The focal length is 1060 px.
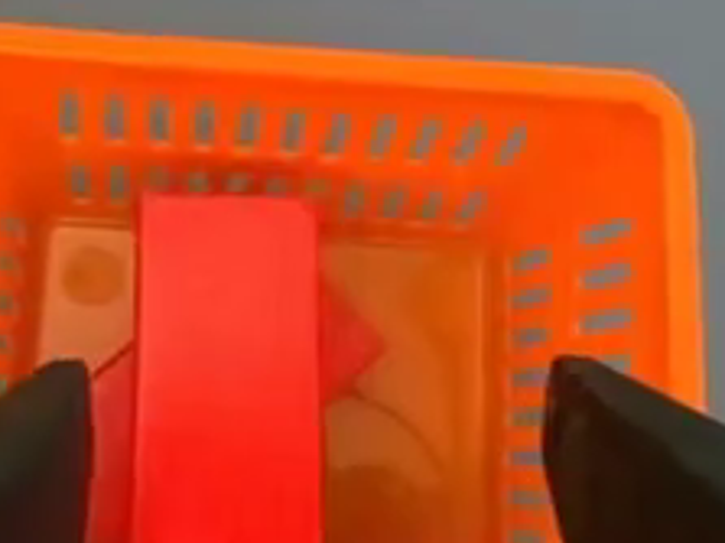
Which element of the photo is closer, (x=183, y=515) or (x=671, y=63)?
(x=183, y=515)

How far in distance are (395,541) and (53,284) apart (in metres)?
0.08

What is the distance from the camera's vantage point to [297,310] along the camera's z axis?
0.569ft

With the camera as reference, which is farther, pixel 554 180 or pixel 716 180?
pixel 716 180

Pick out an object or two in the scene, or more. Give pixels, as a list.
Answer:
- red-orange mesh tray (281, 134)

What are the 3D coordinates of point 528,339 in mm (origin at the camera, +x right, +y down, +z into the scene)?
(29, 12, 196)

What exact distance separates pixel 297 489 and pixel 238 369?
2.1cm

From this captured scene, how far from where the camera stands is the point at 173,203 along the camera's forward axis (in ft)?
0.56

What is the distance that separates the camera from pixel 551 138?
0.560 ft

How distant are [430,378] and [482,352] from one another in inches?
0.43

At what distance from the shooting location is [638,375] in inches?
6.43

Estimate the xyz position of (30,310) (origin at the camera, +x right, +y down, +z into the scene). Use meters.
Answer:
(-0.062, 0.007, 0.189)

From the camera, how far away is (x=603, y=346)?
0.17 meters

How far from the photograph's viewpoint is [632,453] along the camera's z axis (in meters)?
0.09

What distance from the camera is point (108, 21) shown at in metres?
0.21

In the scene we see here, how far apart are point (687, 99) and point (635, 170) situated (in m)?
0.07

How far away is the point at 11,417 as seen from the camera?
8.8 centimetres
